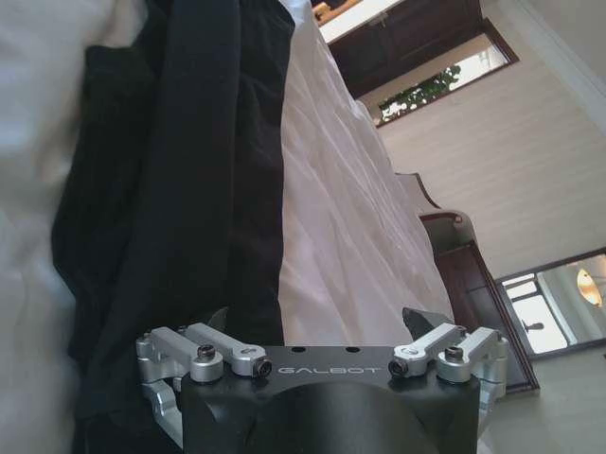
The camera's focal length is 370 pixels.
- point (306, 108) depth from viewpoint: 20.8 in
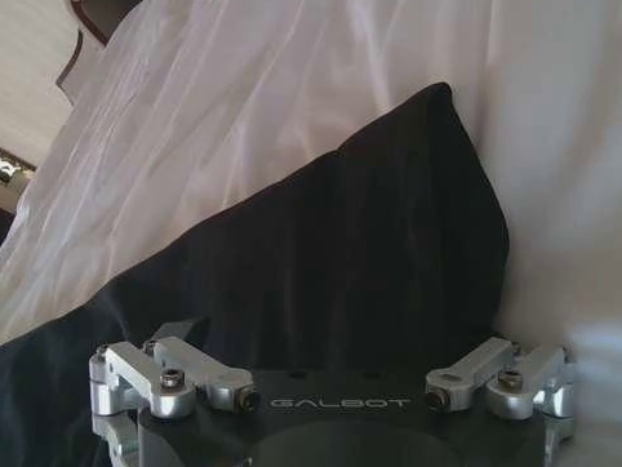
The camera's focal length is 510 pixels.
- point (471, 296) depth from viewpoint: 6.6 in
